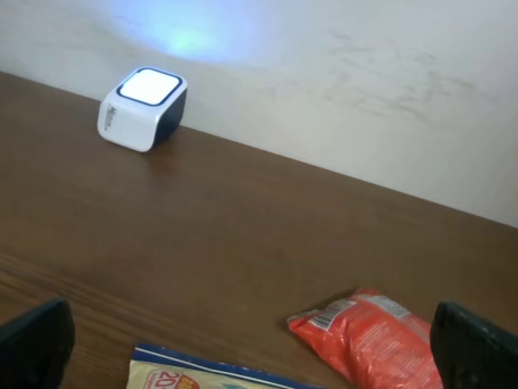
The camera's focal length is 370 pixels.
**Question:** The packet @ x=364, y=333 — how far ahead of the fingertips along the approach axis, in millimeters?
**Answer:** I'd say 136 mm.

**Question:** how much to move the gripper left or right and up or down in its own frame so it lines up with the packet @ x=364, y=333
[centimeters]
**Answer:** It's 8.5 cm to the right and 15.0 cm down.

